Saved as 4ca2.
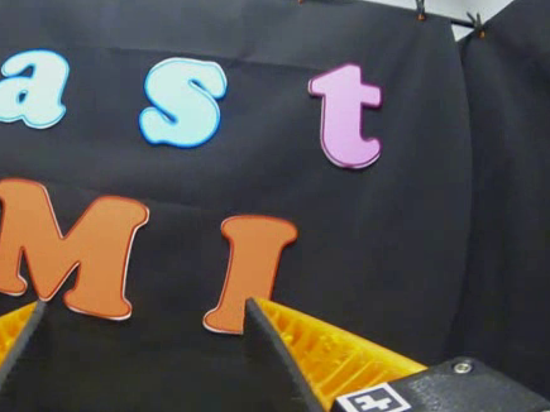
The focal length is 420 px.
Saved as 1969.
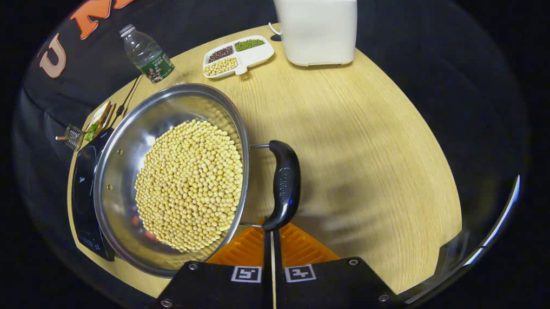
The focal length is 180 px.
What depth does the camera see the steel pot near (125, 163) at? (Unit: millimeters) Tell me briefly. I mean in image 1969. The depth is 221 mm.
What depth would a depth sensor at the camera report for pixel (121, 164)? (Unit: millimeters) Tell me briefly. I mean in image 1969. It's roughly 216 mm from the lens.
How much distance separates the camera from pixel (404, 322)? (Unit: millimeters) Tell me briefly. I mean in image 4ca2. It's 870 mm away.
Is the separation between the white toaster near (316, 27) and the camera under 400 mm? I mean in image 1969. yes
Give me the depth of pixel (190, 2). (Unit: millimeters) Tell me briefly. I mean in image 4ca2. 876 mm or so.
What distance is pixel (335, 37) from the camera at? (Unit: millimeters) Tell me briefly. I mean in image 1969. Its depth is about 206 mm.
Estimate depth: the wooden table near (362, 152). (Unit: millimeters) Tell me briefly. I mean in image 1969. It's roughly 195 mm from the lens.
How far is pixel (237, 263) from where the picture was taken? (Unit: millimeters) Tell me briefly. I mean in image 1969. Around 78 mm.
